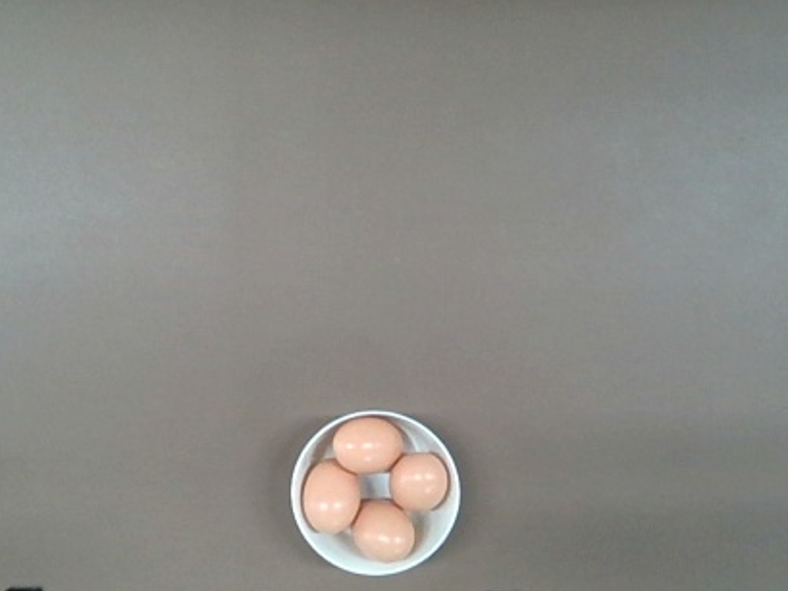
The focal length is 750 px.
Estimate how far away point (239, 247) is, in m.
0.564
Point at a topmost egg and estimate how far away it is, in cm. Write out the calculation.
Pixel: (365, 441)
Edges: (333, 448), (402, 441)
Apparent size = √((402 − 333)² + (448 − 441)²) = 69 px
Actual size ≈ 5.0 cm
Depth = focal length × actual size / apparent size = 750 × 5.0 / 69 = 54.3 cm
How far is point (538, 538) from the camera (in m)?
0.570
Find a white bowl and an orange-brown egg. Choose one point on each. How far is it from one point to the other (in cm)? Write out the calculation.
White bowl: pixel (434, 526), depth ≈ 53.7 cm
Orange-brown egg: pixel (382, 526), depth ≈ 52.3 cm
Gap in the image plane ≈ 3.9 cm
Depth gap = 53.7 − 52.3 = 1.4 cm
Distance = √(gap in the image plane² + depth gap²) = √(3.9² + 1.4²) = 4.1 cm
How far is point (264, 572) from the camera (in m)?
0.582
